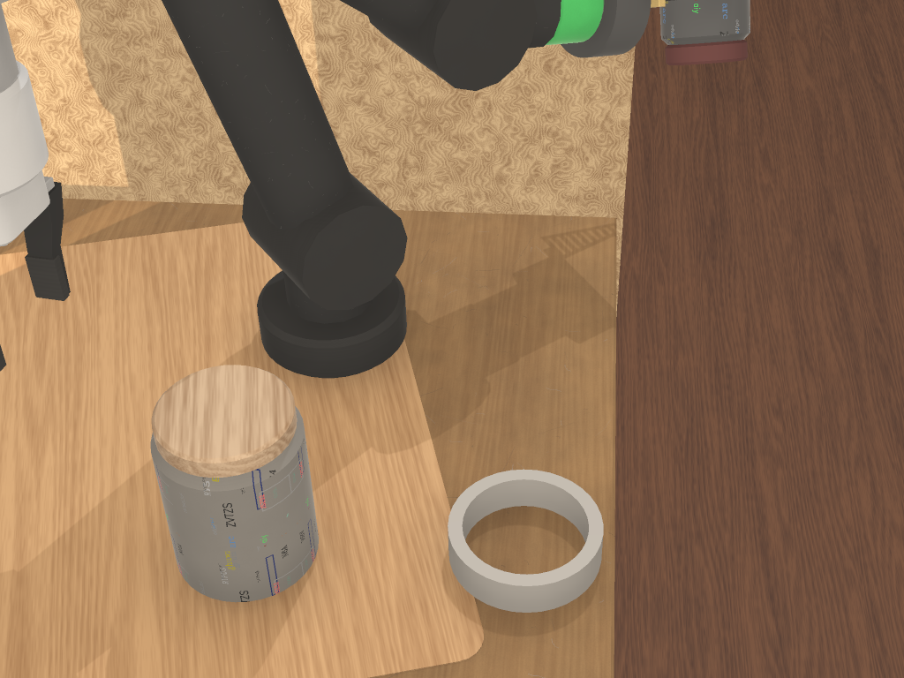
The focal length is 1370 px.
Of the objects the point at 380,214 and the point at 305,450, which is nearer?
the point at 305,450

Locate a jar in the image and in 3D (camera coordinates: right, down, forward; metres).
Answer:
(704, 31), at (0.185, -0.225, 0.998)

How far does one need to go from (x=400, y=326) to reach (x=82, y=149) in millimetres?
453

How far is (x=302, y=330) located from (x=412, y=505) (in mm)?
159

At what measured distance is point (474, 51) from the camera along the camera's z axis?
0.885 meters

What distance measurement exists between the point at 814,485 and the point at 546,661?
110.9cm

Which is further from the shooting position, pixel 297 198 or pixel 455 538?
pixel 297 198

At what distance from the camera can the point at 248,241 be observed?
1.090 meters

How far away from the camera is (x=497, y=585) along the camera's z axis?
0.790 m

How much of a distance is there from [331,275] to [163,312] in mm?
181

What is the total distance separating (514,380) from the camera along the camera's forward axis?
3.140ft

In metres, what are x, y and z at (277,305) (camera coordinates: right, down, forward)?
(-0.124, -0.024, 0.970)

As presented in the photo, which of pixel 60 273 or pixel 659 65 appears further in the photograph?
pixel 659 65

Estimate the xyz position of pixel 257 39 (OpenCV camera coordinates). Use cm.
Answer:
(-11.3, -17.3, 79.0)

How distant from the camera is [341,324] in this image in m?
0.953

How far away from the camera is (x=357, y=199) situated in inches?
35.19

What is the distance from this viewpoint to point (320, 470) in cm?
89.4

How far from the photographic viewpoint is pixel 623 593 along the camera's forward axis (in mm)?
1670
